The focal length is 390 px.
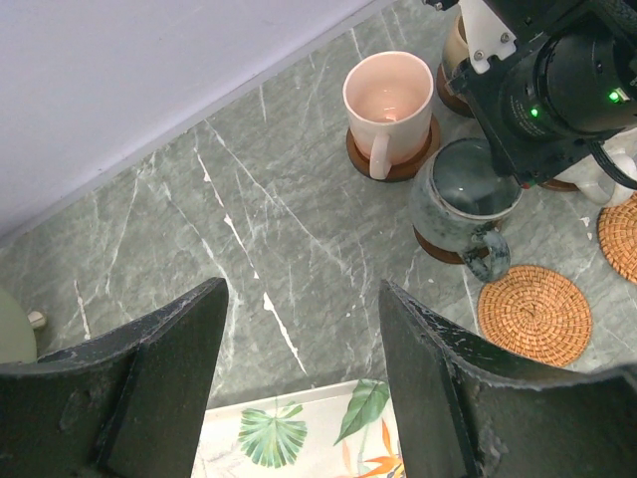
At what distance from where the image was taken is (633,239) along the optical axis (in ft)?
1.21

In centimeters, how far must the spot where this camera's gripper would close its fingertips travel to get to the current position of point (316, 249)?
29.8

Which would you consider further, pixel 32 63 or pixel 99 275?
pixel 99 275

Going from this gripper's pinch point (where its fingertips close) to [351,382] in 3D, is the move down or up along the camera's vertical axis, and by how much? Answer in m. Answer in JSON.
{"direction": "down", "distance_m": 0.120}

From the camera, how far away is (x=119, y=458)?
0.244 ft

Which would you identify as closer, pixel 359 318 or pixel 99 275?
pixel 359 318

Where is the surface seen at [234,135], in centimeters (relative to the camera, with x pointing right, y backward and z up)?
(-11.3, -52.8, 14.3)

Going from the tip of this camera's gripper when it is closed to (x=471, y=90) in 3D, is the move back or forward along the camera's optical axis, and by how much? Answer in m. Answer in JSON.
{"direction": "forward", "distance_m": 0.105}

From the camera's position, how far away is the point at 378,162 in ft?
1.21

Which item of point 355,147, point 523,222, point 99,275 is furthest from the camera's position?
point 99,275

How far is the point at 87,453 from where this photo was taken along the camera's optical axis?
0.07m

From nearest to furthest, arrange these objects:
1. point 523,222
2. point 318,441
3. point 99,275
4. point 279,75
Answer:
1. point 318,441
2. point 523,222
3. point 99,275
4. point 279,75

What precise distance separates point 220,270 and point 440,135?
0.30 m

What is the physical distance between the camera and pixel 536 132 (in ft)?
0.77

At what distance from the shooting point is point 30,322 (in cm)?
47.6

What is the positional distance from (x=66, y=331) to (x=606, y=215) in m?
0.63

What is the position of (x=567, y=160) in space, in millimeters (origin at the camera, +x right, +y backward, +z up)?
(170, -261, 55)

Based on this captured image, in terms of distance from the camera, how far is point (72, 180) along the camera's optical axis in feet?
1.84

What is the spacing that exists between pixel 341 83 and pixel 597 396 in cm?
52.8

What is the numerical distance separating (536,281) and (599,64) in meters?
0.26

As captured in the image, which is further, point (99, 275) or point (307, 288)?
point (99, 275)

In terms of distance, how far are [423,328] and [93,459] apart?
7.2 centimetres

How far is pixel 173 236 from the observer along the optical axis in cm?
49.7

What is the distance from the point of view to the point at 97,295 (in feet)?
1.63

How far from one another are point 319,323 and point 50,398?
37.3 centimetres

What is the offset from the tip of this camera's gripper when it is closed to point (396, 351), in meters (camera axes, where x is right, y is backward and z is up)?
(0.022, 0.034, -0.013)

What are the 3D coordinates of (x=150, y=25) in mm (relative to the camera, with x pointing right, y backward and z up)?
(-194, -449, 251)
